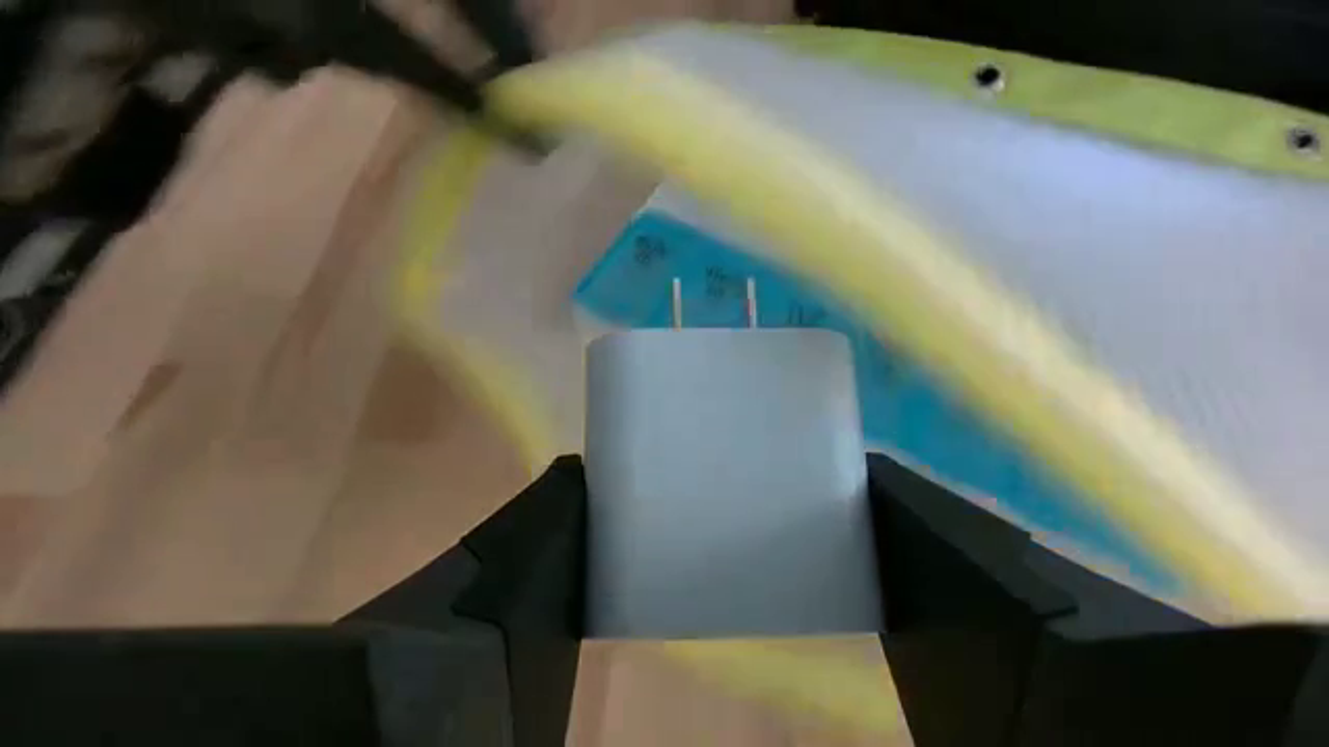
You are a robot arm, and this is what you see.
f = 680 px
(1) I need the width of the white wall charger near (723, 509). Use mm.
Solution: 36
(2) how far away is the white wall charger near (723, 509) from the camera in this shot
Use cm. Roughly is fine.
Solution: 8
